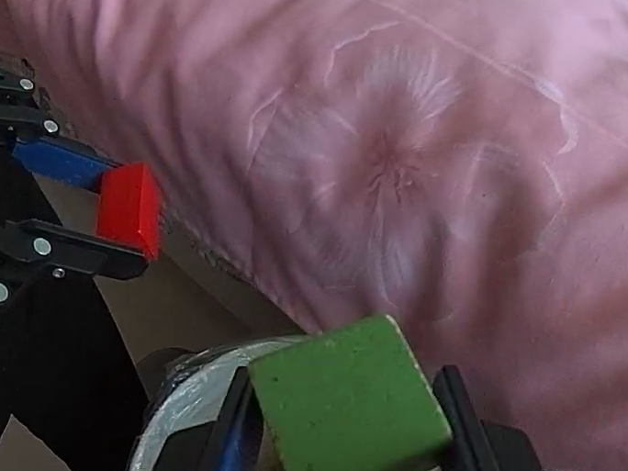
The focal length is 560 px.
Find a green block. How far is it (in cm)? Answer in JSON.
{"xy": [353, 415], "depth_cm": 9.7}
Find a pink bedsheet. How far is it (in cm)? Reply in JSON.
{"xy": [547, 84], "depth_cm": 23.5}
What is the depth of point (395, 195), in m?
0.245
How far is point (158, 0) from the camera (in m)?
0.316
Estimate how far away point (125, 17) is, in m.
0.324
